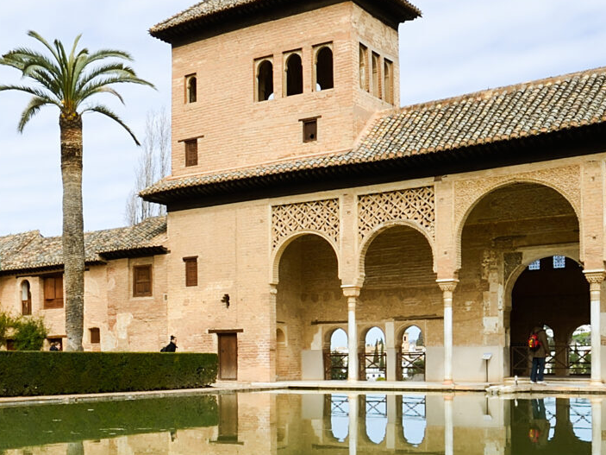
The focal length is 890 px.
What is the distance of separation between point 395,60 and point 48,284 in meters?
15.5

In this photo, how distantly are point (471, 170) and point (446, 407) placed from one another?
323 inches

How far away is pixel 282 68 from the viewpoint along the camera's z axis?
27.1 metres

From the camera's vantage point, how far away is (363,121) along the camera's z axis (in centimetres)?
2656

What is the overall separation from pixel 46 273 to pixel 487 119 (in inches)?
714

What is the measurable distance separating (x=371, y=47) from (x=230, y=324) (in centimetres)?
926

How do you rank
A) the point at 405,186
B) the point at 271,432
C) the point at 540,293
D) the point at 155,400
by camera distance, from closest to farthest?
the point at 271,432 < the point at 155,400 < the point at 405,186 < the point at 540,293

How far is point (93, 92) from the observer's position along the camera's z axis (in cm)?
2444

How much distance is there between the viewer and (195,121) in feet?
94.2

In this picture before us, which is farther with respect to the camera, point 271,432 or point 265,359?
point 265,359

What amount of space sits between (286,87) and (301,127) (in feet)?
5.50

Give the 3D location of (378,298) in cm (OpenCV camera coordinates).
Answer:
(234, 227, 2830)

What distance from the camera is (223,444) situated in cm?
1025

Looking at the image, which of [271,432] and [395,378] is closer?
[271,432]

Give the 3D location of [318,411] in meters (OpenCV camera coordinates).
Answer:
(0.26, 3.33, 15.88)

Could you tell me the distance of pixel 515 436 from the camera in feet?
36.3

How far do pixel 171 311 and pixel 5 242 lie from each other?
1308 centimetres

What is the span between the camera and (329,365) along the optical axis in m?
29.4

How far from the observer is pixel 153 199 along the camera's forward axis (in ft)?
93.4

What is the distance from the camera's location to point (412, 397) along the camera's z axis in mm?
21333

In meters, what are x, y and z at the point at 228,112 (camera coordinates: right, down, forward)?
(-2.41, -3.54, 28.08)

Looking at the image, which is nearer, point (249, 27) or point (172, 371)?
point (172, 371)

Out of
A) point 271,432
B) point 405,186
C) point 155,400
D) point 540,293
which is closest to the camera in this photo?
point 271,432
